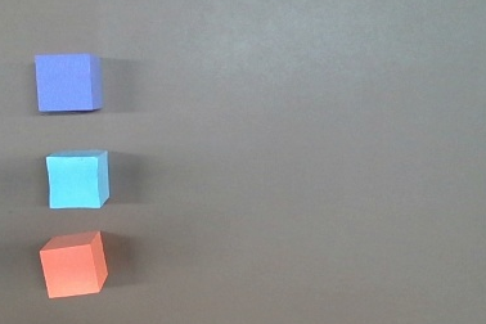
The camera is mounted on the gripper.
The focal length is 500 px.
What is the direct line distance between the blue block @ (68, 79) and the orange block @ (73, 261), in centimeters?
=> 20.7 centimeters
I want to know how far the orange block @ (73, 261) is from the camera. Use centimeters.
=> 57.9 centimeters
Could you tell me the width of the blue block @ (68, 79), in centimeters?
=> 7.2 centimeters
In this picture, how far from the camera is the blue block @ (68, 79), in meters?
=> 0.528 meters
